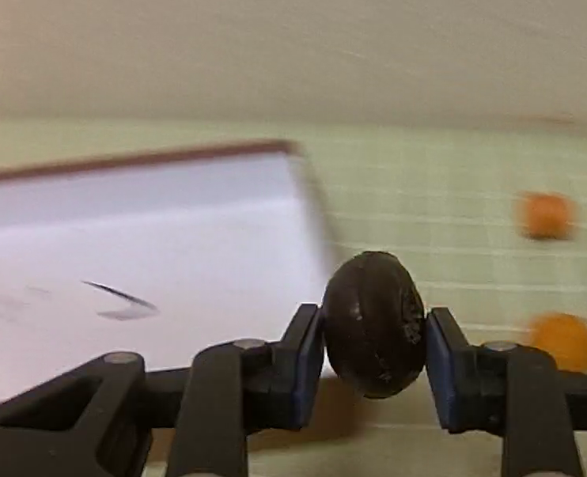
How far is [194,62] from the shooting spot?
53.2 centimetres

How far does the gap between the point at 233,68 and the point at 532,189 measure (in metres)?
0.288

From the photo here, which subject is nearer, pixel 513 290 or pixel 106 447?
pixel 106 447

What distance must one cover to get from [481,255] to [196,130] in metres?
0.279

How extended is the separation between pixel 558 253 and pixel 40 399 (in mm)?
337

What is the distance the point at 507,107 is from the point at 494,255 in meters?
0.212

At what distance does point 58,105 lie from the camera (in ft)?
1.905

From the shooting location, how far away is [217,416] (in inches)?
3.33

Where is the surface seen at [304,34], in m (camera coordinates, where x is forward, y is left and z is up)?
(0.501, -0.007, 0.180)

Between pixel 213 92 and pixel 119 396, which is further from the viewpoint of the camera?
pixel 213 92

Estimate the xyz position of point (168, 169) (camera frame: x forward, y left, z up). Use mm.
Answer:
(391, 85, 45)

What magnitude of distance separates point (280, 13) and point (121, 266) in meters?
0.270

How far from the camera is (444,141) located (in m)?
0.482

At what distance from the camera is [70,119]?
556 mm

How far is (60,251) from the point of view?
1.236 feet

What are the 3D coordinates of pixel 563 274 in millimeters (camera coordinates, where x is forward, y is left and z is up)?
(334, -163, -25)

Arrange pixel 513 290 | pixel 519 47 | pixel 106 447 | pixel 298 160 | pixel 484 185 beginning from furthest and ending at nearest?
pixel 519 47 > pixel 484 185 > pixel 298 160 > pixel 513 290 > pixel 106 447

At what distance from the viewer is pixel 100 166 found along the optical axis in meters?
0.388

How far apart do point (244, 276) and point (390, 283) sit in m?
0.214

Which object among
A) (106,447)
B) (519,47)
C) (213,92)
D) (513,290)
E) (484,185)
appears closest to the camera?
(106,447)

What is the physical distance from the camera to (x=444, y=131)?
497 mm

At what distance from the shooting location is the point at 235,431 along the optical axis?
8.0 cm

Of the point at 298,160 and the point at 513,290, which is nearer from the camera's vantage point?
the point at 513,290
